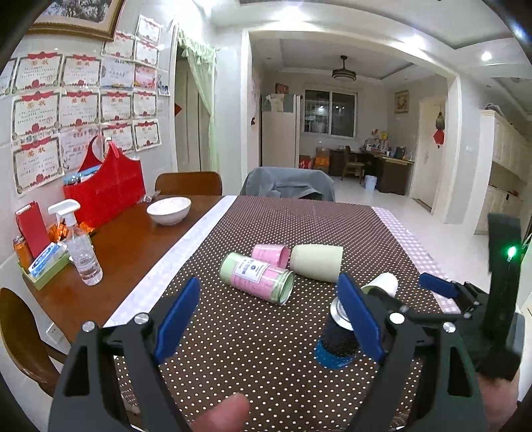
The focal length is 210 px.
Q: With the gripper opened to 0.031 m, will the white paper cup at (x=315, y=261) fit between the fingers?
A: No.
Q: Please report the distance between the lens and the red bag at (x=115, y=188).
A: It's 0.707 m away.
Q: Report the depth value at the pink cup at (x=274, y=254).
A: 0.430 m.
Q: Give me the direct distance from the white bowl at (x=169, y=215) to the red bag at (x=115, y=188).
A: It's about 0.375 m.
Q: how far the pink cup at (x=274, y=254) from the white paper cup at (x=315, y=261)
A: About 0.087 m.
